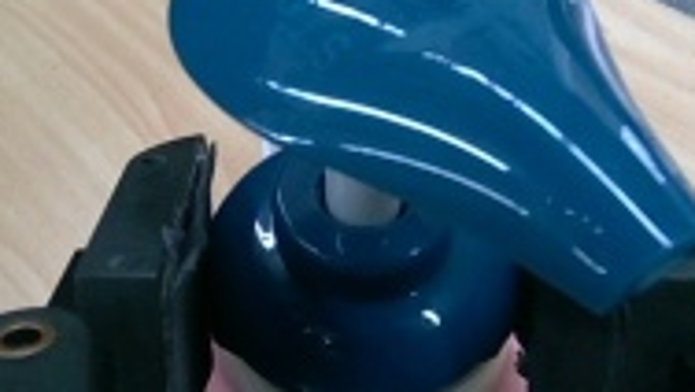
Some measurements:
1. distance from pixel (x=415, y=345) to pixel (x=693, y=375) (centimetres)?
About 2.6 cm apart.
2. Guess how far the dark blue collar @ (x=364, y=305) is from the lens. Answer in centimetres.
Approximately 8.6 cm.
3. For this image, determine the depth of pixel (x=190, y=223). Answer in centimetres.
I'd estimate 8.8 cm.
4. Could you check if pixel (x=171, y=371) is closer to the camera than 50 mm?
nope
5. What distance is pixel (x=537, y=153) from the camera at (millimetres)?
It's roughly 66 mm from the lens.
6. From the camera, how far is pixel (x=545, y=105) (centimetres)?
Its depth is about 6.7 cm.
